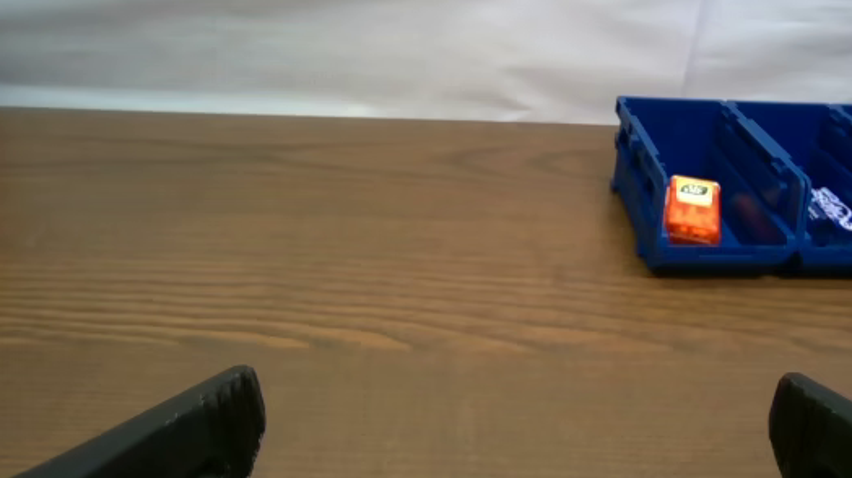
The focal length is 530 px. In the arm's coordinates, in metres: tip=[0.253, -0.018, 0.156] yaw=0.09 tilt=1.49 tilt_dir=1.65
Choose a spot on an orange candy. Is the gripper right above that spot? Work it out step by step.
Orange candy: pixel (691, 197)
Where the gripper would land: below the picture
Offset right in the picture ≈ 0.127 m
Offset up in the picture ≈ 0.287 m
Picture right, in the arm's axes = (cos(yaw), sin(yaw)) = (cos(0.09), sin(0.09)) = (0.996, 0.090)
Picture up, in the arm's axes = (-sin(yaw), cos(yaw)) = (-0.090, 0.996)
Move = offset right * picture right + offset up * picture up = 0.127 * (0.996, 0.090) + 0.287 * (-0.090, 0.996) = (0.101, 0.297) m
Target = tip + move = (0.253, -0.018) + (0.101, 0.297) = (0.354, 0.279) m
Distance to move = sqrt(0.101^2 + 0.297^2) = 0.314 m
Lined up (within 0.02 m)? 0.314 >= 0.02, so no
